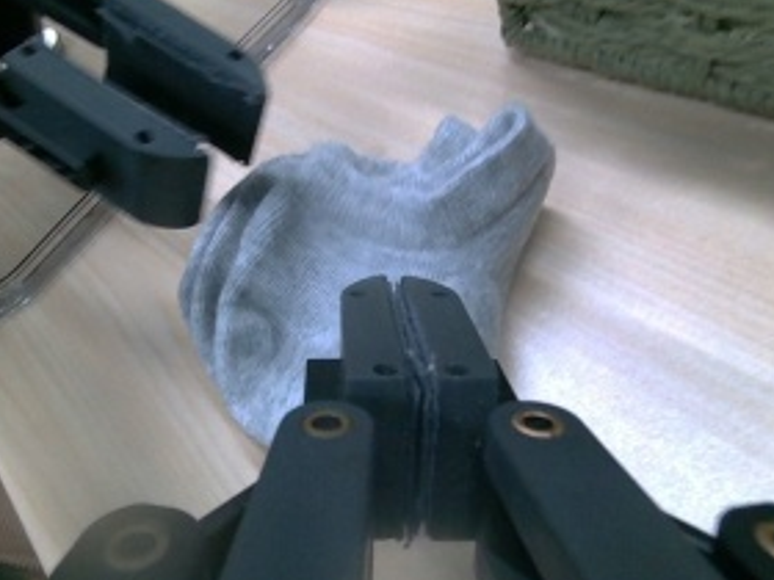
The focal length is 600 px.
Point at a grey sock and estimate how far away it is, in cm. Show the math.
Pixel: (366, 255)
Edge pixels: (192, 330), (545, 194)
Span in pixels = sqrt((545 - 192)**2 + (330 - 194)**2) = 378 px
Actual span ~ 8.7 cm
Depth = focal length * actual span / span in pixels = 600 * 8.7 / 378 = 13.8 cm
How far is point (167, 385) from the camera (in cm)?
17.3
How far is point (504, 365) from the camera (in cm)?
13.6
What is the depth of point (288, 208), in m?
0.14
